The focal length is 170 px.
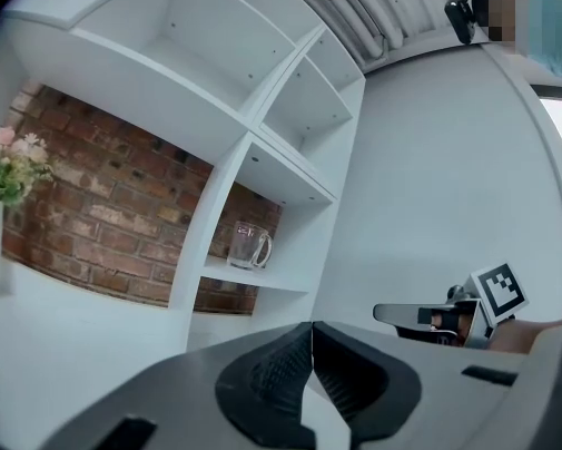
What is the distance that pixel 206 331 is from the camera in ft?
1.505

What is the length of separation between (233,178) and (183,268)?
213 mm

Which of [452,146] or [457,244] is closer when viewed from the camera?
[457,244]

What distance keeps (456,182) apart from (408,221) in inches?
10.02

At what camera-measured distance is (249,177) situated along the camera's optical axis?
456 millimetres

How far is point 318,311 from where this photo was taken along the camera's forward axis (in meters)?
0.710

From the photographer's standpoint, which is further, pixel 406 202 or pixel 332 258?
pixel 332 258

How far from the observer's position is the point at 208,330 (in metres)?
0.463

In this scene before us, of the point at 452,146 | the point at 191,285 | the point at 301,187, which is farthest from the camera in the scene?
the point at 452,146

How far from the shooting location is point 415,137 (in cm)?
62.8

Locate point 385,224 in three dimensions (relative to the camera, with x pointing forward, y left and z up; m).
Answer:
(0.616, -0.433, 0.009)

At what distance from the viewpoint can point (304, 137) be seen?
69.1 cm

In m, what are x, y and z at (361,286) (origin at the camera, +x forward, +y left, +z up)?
(0.601, -0.321, -0.251)

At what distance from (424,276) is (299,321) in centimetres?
44.9

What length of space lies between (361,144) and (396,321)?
1.015 metres

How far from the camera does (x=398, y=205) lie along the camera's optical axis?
0.596 metres

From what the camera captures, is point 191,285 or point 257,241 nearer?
point 191,285

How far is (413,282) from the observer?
451 mm

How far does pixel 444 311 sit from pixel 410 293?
0.434 m

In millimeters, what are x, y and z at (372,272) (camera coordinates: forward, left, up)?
(586, -360, -187)

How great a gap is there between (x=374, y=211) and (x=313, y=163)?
355 millimetres

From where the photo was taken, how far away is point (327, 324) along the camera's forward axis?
92 mm

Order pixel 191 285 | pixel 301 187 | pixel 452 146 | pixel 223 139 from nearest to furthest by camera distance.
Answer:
1. pixel 191 285
2. pixel 223 139
3. pixel 301 187
4. pixel 452 146
